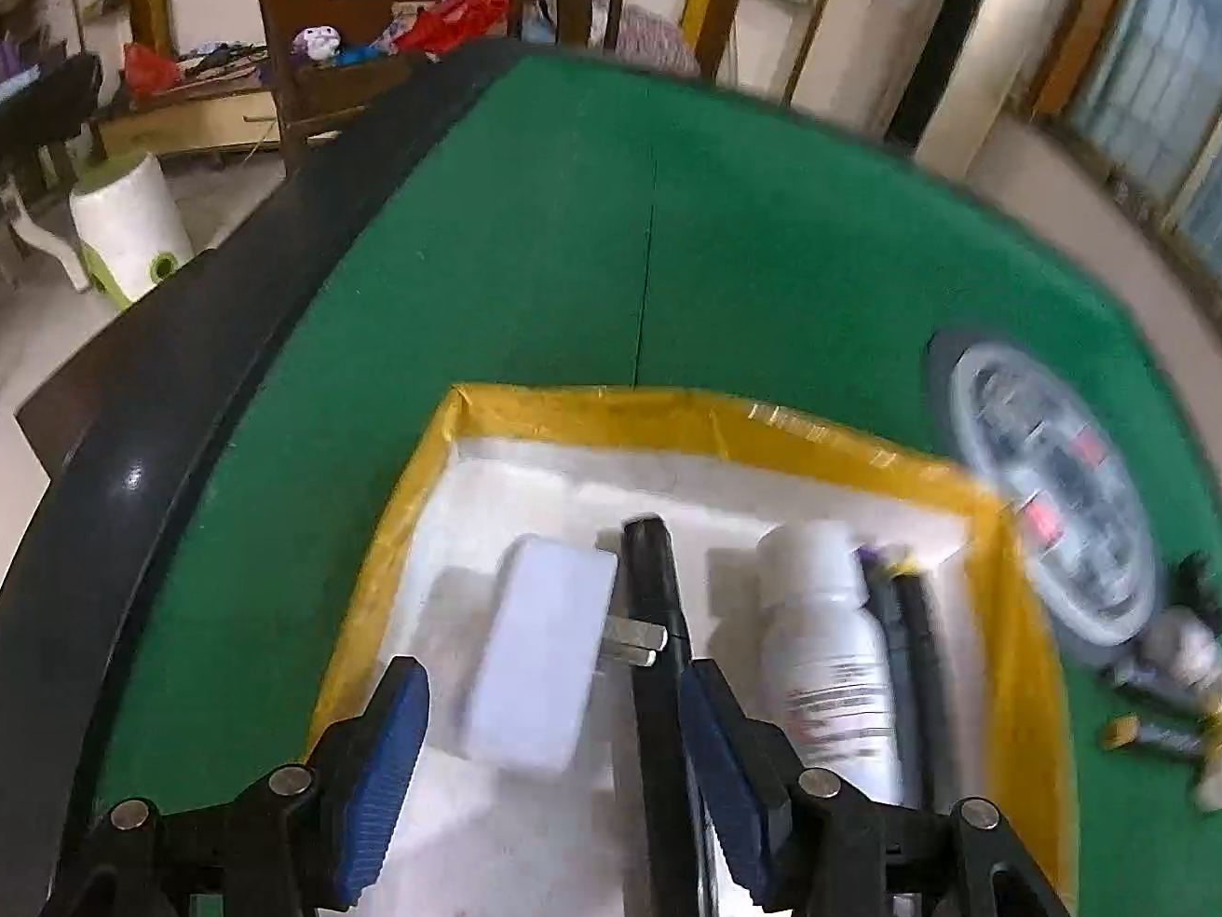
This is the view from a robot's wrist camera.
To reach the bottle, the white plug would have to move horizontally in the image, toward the right.
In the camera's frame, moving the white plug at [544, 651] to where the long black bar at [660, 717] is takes 2.7 centimeters to the right, 2.0 centimeters down and 1.7 centimeters forward.
